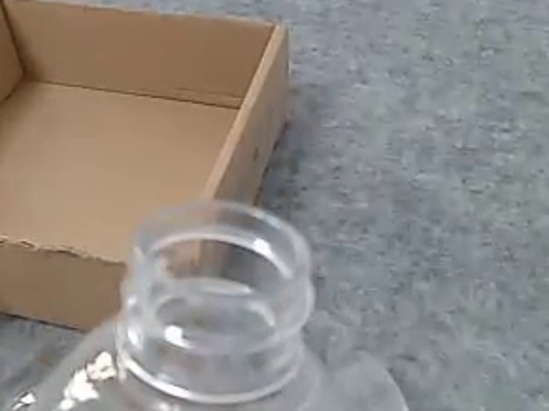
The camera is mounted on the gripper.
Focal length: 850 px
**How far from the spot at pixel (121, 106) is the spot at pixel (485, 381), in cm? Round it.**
23 cm

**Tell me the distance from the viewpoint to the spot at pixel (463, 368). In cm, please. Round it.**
32 cm

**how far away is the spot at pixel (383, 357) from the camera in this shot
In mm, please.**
323 mm

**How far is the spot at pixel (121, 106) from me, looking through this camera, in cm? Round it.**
44 cm

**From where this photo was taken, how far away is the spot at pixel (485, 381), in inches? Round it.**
12 in

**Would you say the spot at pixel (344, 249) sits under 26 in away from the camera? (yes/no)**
yes

